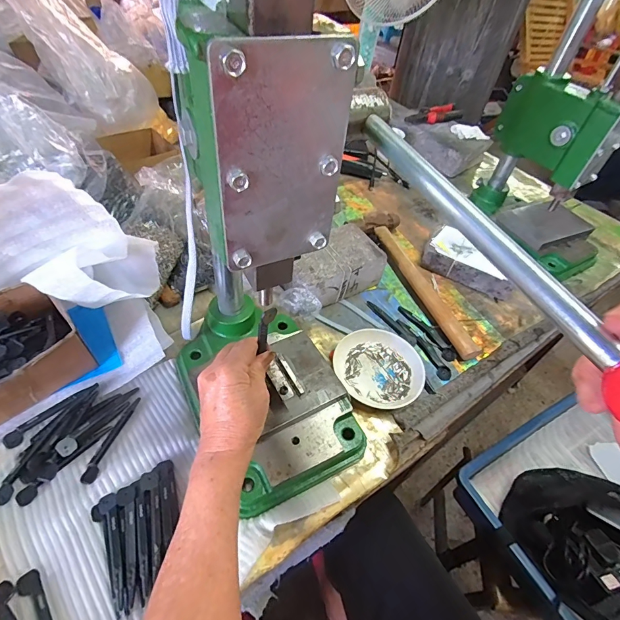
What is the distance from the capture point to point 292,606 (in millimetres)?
737

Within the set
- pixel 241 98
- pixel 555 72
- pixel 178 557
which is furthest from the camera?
pixel 555 72

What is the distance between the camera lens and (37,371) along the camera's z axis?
389 millimetres

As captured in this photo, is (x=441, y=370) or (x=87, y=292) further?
(x=441, y=370)

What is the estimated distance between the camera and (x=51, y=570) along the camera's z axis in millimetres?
330

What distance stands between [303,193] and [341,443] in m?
0.280

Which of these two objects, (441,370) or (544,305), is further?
(441,370)

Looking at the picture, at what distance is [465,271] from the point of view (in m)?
0.621

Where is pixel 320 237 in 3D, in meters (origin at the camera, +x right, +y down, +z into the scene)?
(0.008, -0.051, 0.263)

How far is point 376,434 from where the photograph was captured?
440 millimetres

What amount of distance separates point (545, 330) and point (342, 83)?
0.532 m

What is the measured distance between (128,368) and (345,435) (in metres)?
0.268

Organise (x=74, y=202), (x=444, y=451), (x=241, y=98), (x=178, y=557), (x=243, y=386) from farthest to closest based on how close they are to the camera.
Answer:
(x=444, y=451), (x=74, y=202), (x=243, y=386), (x=178, y=557), (x=241, y=98)

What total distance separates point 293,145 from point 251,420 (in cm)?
22.1

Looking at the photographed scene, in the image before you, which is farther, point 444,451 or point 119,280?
point 444,451

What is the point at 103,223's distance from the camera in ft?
1.423

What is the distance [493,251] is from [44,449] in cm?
44.2

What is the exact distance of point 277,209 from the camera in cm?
23.1

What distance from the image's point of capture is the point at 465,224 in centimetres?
22.0

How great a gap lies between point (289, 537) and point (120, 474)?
0.182 metres

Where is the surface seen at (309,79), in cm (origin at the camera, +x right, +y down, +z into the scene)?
(0.0, -11.2, 18.3)

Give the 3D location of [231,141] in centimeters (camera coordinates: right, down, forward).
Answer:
(-3.9, -8.4, 18.7)

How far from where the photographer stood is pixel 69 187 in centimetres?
38.1
